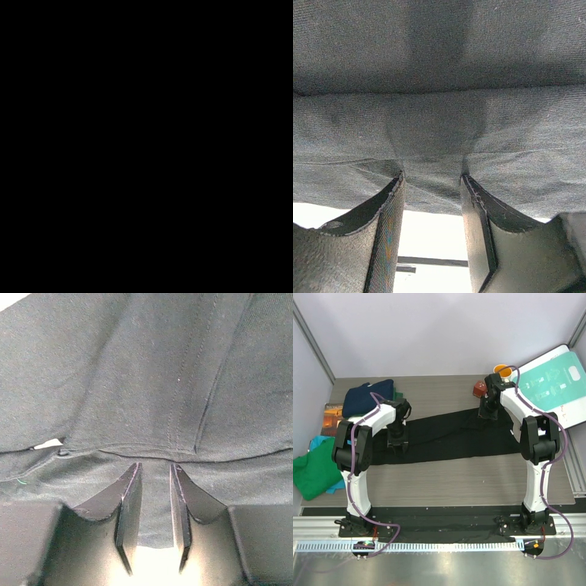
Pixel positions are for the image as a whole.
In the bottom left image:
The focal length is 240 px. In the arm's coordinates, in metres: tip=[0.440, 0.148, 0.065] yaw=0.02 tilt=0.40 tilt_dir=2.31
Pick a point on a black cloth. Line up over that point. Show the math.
Black cloth: at (165, 372)
Spot straight below the gripper: (171, 433)
Error right in the picture: about -0.005 m
Error up in the picture: about 0.047 m
Picture right, in the arm's axes = (cos(yaw), sin(yaw)) = (cos(0.02), sin(0.02)) = (1.000, 0.020)
Picture up, in the arm's axes = (-sin(yaw), cos(yaw)) = (-0.020, 1.000)
Move = error right * picture right + error up * picture up = -0.005 * (1.000, 0.020) + 0.047 * (-0.020, 1.000) = (-0.006, 0.047) m
New position = tip + move = (0.440, 0.148) + (-0.006, 0.047) = (0.434, 0.195) m
Length of the move = sqrt((-0.006)^2 + 0.047^2) = 0.047 m
Lined up before moving (within 0.02 m)? 0.047 >= 0.02, so no
